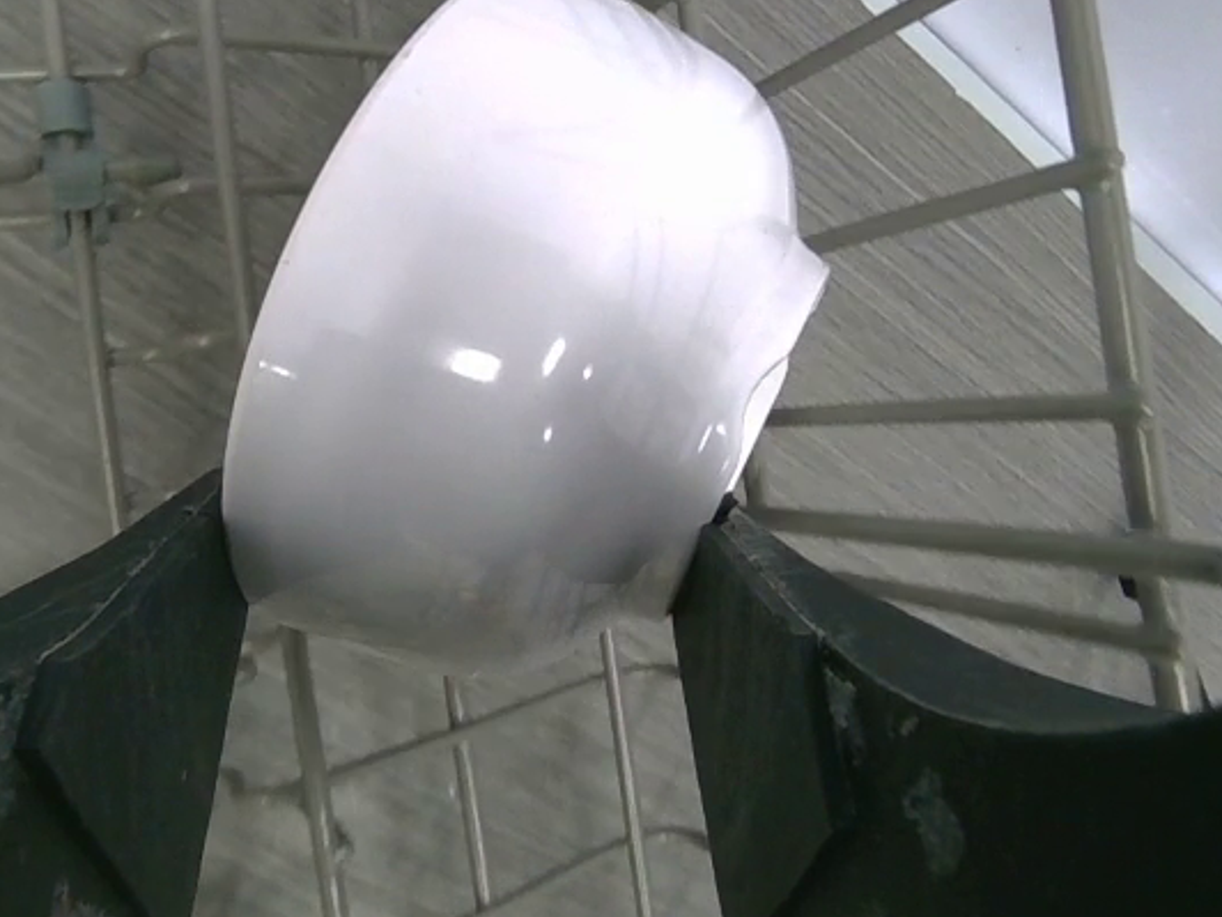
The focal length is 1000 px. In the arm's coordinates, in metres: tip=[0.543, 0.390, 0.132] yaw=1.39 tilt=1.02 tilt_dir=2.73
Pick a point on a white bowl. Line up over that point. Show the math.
White bowl: at (513, 313)
Going straight down, the gripper lands at: (458, 497)
Offset right in the picture ≈ -0.007 m (measured parallel to the ground, though from here the point appears right of the landing spot)
Offset up in the picture ≈ 0.021 m
Picture right, in the arm's axes = (cos(yaw), sin(yaw)) = (cos(1.39), sin(1.39)) = (0.180, 0.984)
Picture up, in the arm's axes = (-sin(yaw), cos(yaw)) = (-0.984, 0.180)
Move = offset right × picture right + offset up × picture up = -0.007 × (0.180, 0.984) + 0.021 × (-0.984, 0.180) = (-0.022, -0.003) m
Goal = tip + move = (0.543, 0.390) + (-0.022, -0.003) = (0.521, 0.387) m
Distance to move = √((-0.022)² + (-0.003)²) = 0.022 m
Lined up before moving (within 0.02 m)? 0.022 ≥ 0.02, so no
